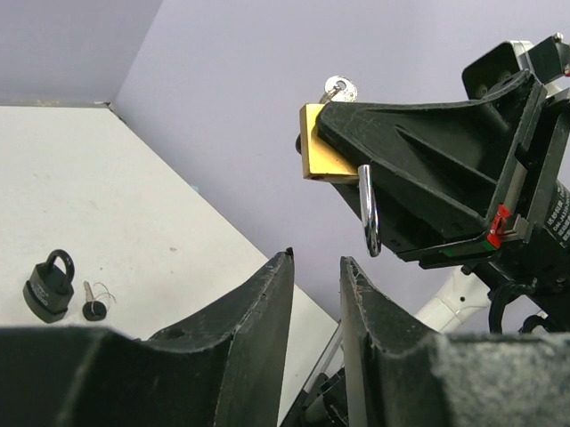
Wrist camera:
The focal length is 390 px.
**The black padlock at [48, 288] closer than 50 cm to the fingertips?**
yes

